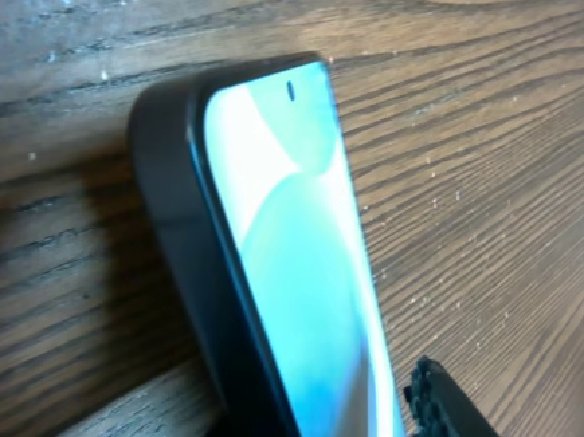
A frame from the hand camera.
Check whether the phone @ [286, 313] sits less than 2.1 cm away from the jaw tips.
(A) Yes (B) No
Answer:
(B)
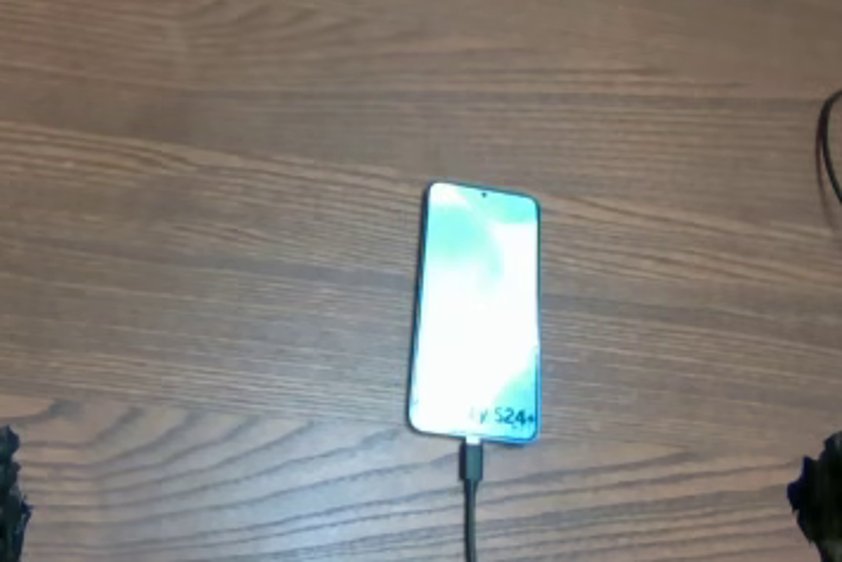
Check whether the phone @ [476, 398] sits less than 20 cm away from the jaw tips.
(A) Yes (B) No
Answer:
(B)
